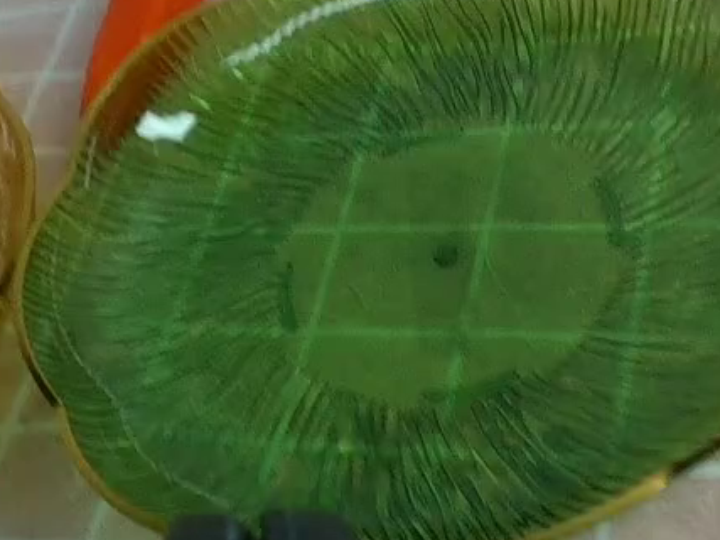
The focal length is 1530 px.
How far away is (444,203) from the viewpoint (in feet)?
1.33

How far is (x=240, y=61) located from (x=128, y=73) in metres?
0.03

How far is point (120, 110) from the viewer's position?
42.6 cm

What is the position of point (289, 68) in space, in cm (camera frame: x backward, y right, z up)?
(-43.5, -2.0, 5.8)

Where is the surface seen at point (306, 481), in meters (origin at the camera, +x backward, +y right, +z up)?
(-0.354, -0.013, -0.049)

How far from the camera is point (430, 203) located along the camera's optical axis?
406mm

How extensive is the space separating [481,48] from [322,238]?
6.9cm

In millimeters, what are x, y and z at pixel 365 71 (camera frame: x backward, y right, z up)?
(-429, 1, 56)

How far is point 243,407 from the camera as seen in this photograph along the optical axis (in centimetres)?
37.8

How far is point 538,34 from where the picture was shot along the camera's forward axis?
0.42 m

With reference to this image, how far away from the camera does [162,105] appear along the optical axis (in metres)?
0.43

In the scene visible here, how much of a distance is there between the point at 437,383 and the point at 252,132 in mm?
99

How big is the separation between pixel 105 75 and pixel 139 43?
15 millimetres

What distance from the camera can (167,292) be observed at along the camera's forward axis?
0.41 meters

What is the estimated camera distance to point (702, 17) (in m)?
0.39

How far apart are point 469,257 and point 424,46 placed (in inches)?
2.69

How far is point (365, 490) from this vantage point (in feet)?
1.14
